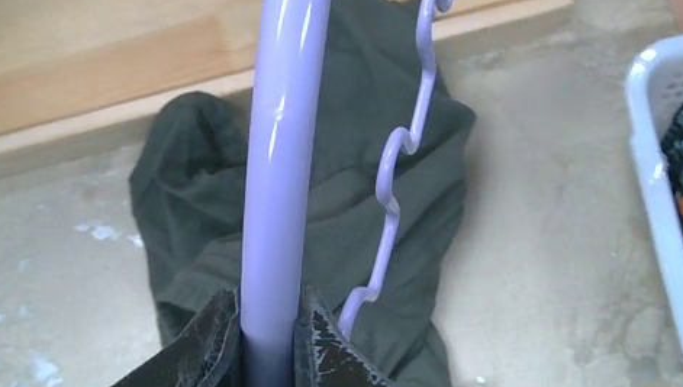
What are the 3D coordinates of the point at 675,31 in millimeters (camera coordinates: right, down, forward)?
(280, -137, 539)

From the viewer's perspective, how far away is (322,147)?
46.4 centimetres

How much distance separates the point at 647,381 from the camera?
1.585 ft

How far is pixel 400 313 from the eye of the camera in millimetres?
453

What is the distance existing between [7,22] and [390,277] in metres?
0.42

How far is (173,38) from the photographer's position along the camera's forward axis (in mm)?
545

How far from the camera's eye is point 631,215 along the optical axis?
1.668ft

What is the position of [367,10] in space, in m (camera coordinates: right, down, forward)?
(0.019, -0.137, 0.469)

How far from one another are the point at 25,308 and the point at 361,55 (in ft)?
1.13

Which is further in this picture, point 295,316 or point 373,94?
point 373,94

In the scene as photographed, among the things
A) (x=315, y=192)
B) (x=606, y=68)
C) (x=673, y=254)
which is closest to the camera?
(x=673, y=254)

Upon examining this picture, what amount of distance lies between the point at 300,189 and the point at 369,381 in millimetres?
34

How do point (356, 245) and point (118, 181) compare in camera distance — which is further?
point (118, 181)

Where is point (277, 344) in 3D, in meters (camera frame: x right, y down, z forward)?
(-0.012, 0.027, 0.112)

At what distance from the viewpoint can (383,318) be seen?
0.45m

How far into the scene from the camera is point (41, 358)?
1.628 feet

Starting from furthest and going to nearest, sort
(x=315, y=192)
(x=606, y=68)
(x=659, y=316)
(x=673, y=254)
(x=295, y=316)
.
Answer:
(x=606, y=68) → (x=659, y=316) → (x=315, y=192) → (x=673, y=254) → (x=295, y=316)

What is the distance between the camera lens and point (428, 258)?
0.45 m

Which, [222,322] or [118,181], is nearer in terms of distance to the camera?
[222,322]

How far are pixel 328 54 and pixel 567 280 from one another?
0.26 m

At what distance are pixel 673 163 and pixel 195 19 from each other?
1.328 ft

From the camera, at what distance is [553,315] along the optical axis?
494 mm
